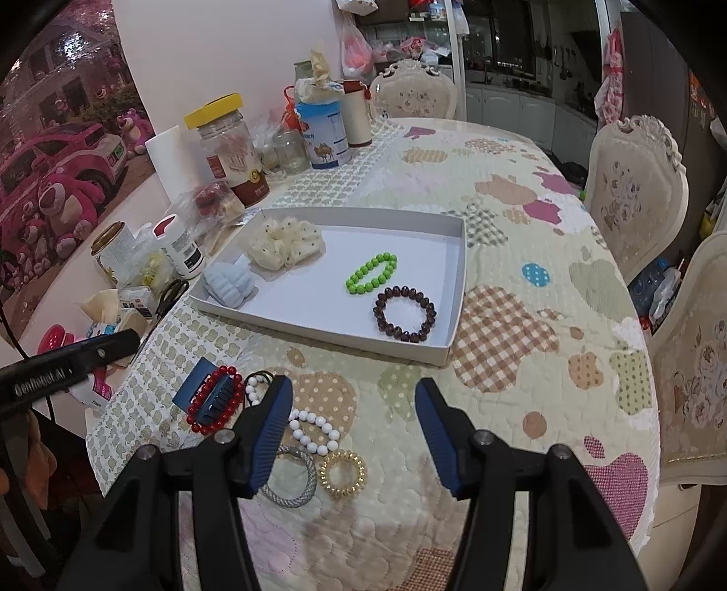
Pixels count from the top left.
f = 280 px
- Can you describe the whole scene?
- A dining table with a patchwork-patterned cloth holds a white box containing two scrunchies and two beaded bracelets, with more bracelets lying in front of it. Jars, containers and a paper roll crowd the left side by the wall, and ornate pale chairs stand around the table. A kitchen is visible in the background, and gripper fingers with blue tips reach in from the bottom.
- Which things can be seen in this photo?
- A shallow white box, scrunchies, beaded bracelets, jars, a paper roll, a patterned tablecloth, ornate chairs and black and blue gripper fingers.
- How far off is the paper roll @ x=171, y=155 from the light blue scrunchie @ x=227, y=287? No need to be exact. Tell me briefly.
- Roughly 0.35 m in a straight line.
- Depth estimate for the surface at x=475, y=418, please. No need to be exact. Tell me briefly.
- It's 0.21 m away.
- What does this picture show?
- It shows a gripper over a dining table where scrunchies and bracelets lie in and around a shallow white box.
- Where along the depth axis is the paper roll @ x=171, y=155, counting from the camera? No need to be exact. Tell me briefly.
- 0.40 m or so.
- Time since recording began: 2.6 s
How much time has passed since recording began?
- 2.6 seconds
